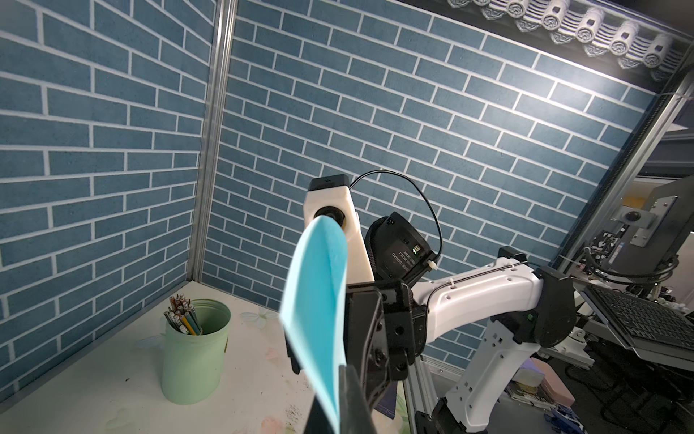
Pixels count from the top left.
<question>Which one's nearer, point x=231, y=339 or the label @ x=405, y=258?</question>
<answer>The label @ x=405, y=258</answer>
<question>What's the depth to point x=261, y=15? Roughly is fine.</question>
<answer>Approx. 0.58 m</answer>
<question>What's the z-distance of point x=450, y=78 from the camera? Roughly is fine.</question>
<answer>Approx. 0.57 m</answer>
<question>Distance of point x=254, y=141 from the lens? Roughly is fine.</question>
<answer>Approx. 0.67 m</answer>
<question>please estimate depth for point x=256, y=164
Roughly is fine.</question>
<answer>Approx. 0.69 m</answer>
